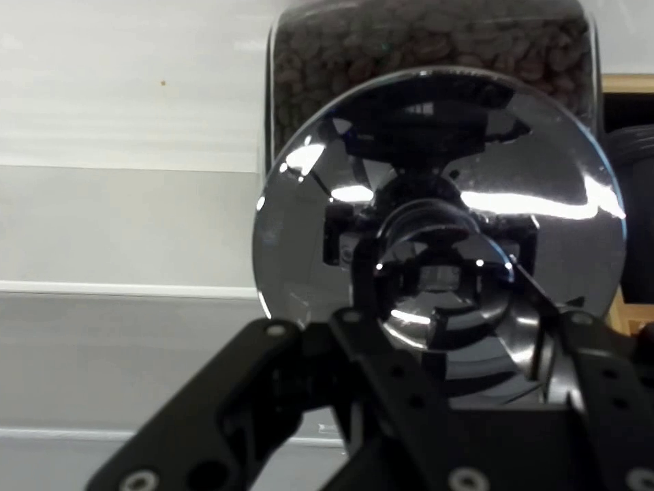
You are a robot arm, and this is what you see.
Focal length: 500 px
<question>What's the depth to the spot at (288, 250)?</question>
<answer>The camera is 18.4 centimeters from the spot at (288, 250).</answer>
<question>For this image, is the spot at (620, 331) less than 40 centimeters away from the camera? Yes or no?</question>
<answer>yes</answer>
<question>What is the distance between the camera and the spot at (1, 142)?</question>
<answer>The spot at (1, 142) sits about 39.7 centimeters away.</answer>
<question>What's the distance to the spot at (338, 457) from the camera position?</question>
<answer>About 34.8 centimeters.</answer>
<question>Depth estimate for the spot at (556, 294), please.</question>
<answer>Around 17.8 centimeters.</answer>
